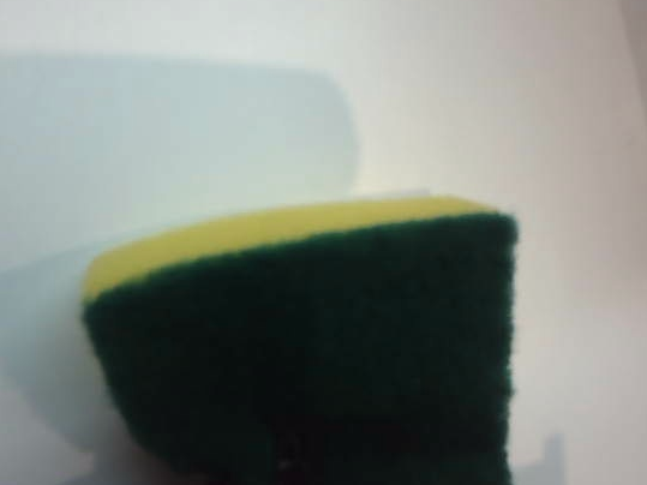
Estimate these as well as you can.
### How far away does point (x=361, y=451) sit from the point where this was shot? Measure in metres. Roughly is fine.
0.09 m.

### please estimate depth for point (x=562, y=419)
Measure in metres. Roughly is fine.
0.14 m.

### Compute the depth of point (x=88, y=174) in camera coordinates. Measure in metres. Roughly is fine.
0.10 m.

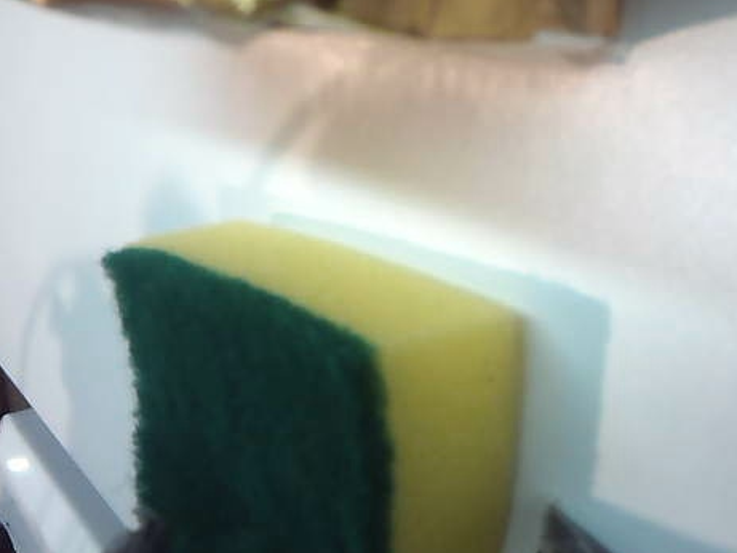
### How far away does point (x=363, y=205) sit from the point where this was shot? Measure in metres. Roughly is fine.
0.11 m.

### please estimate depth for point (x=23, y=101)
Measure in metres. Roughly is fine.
0.22 m.

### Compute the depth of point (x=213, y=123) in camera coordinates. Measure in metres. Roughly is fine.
0.14 m.

